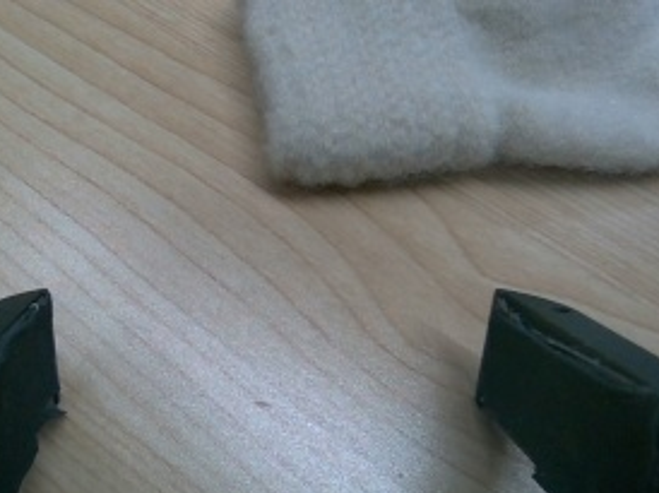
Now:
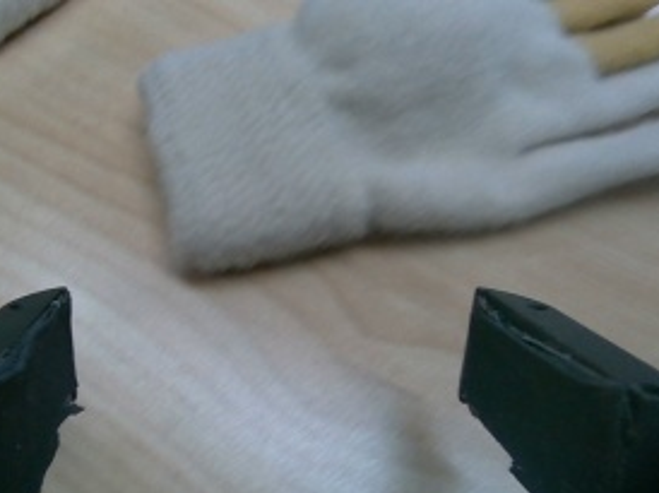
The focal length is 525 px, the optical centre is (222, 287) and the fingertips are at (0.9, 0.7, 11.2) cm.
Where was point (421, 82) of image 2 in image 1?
[566, 0]
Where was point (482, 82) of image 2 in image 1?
[634, 8]
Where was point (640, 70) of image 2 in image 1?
out of view
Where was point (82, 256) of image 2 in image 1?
[161, 155]
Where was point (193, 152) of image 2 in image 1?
[301, 48]
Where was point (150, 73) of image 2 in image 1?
out of view
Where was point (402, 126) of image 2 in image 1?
[542, 46]
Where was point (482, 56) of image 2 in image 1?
out of view
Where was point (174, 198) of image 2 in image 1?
[276, 95]
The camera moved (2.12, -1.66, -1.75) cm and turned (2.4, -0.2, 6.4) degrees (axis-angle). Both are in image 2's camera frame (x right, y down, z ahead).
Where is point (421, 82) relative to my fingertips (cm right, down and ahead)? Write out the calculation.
In image 1: (566, 0)
Lens distortion: small
With the camera's turn undone = (566, 0) rotated by (-2.4, 0.2, -6.4) degrees = (528, -8)
Disparity in x = 528 − 421 = 107 px
Pixels from centre = 528 − 222 = 306 px
Depth = (focal length × move right − pixels from centre × move ahead) ÷ disparity = (525 × 2.12 − 306 × (-1.75)) ÷ 107 = (1113 − (-535.5)) ÷ 107 = 1648.5 ÷ 107 = 15.4 cm
Right of the camera = (x − centre x) × depth ÷ focal length = (421 − 222) × 15.4 ÷ 525 = 5.8 cm
Down from the camera = (y − centre y) × depth ÷ focal length = (82 − 287) × 15.4 ÷ 525 = -6.0 cm
From the fingertips = (right, down, depth) − fingertips = (5.8, -6.0, 15.4) − (0.9, 0.7, 11.2) = (4.9, -6.7, 4.2) cm
Would the fingertips close on that exact spot? no
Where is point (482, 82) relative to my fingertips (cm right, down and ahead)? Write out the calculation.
In image 1: (634, 8)
Lens distortion: small
With the camera's turn undone = (634, 8) rotated by (-2.4, 0.2, -6.4) degrees = (596, -8)
Disparity in x = 596 − 482 = 114 px
Pixels from centre = 596 − 222 = 374 px
Depth = (focal length × move right − pixels from centre × move ahead) ÷ disparity = (525 × 2.12 − 374 × (-1.75)) ÷ 114 = (1113 − (-654.5)) ÷ 114 = 1767.5 ÷ 114 = 15.5 cm
Right of the camera = (x − centre x) × depth ÷ focal length = (482 − 222) × 15.5 ÷ 525 = 7.7 cm
Down from the camera = (y − centre y) × depth ÷ focal length = (82 − 287) × 15.5 ÷ 525 = -6.1 cm
From the fingertips = (right, down, depth) − fingertips = (7.7, -6.1, 15.5) − (0.9, 0.7, 11.2) = (6.8, -6.8, 4.3) cm
Would the fingertips close on that exact spot? no
